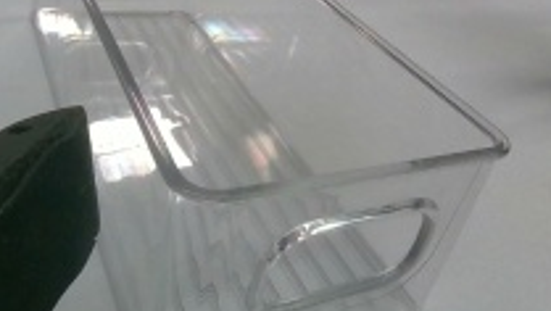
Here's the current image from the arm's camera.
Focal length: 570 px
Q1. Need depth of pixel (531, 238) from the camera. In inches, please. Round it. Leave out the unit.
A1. 10

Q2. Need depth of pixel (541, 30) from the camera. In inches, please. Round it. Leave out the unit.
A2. 20

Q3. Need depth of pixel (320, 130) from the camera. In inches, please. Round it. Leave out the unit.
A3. 10

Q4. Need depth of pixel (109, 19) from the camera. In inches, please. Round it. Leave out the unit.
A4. 13

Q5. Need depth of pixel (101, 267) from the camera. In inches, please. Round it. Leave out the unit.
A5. 8

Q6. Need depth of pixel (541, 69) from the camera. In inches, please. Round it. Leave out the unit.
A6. 17

